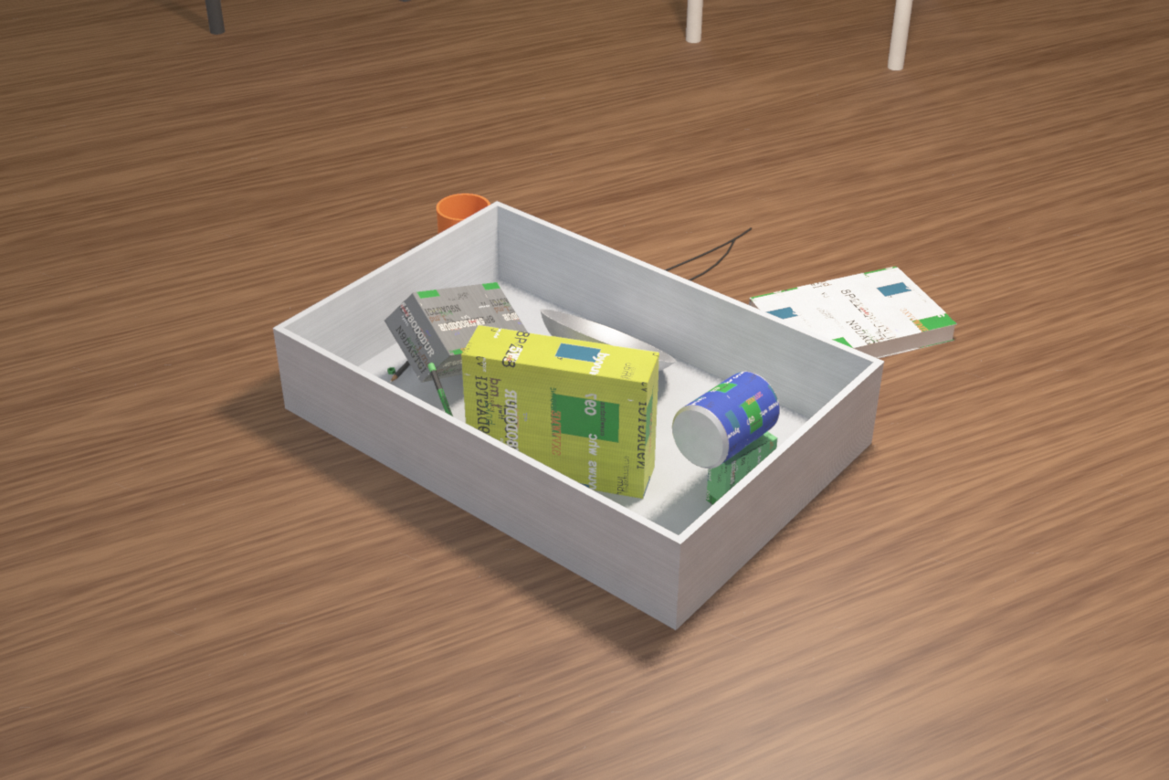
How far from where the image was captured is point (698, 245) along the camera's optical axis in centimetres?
210.9

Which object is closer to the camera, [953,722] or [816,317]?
[953,722]

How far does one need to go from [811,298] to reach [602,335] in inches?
11.69

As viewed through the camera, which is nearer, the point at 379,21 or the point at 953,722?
the point at 953,722

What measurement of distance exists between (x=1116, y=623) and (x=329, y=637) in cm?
81.4

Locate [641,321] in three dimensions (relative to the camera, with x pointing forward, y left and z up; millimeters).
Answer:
(1884, -75, 89)

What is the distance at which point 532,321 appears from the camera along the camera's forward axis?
1.942 meters

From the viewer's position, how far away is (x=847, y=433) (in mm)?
1661

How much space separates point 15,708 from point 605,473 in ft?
2.163

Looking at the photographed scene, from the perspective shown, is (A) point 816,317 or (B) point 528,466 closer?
(B) point 528,466

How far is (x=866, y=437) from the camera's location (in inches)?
67.51

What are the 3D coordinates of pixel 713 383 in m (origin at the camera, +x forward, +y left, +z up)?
(1.828, -0.164, 0.009)

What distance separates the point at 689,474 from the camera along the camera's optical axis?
1.683 meters

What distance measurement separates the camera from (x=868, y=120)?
2.443 m

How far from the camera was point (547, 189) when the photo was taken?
2245 millimetres

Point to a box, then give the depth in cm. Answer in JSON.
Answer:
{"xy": [566, 405], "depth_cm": 159.5}

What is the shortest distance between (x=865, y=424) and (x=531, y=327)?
0.482 m

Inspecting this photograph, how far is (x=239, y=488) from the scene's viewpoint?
1.666 meters

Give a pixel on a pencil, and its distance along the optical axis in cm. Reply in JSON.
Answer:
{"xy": [439, 389], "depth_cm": 168.2}
